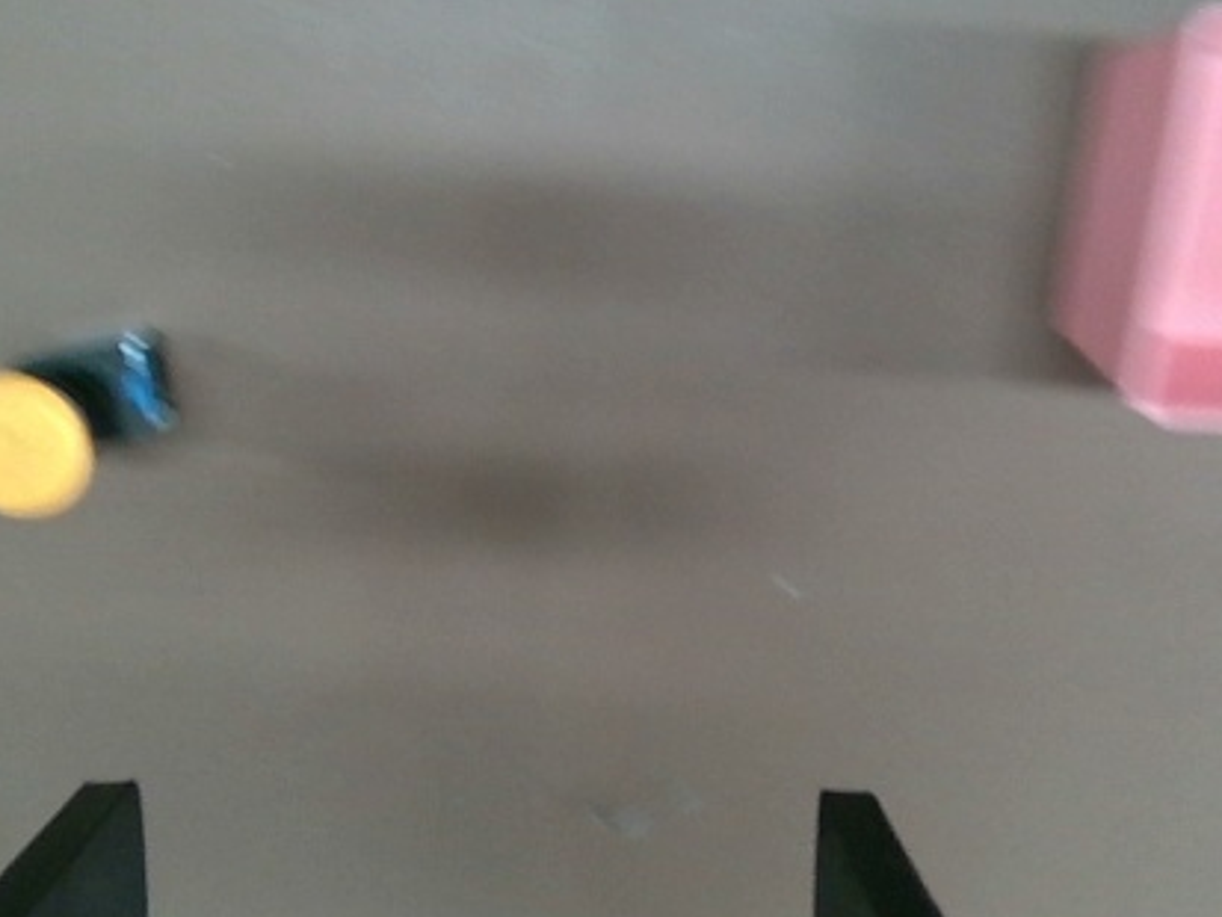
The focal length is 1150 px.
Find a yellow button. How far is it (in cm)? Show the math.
Position in the image: (10, 436)
Edges: (14, 374), (14, 516)
Size in the image = 516 − 374 = 142 px
True size ≈ 3.8 cm
Depth = focal length × true size ÷ size in the image = 1150 × 3.8 ÷ 142 = 30.8 cm
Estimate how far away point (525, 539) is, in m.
0.396
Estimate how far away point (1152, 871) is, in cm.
43.7
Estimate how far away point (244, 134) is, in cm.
35.8
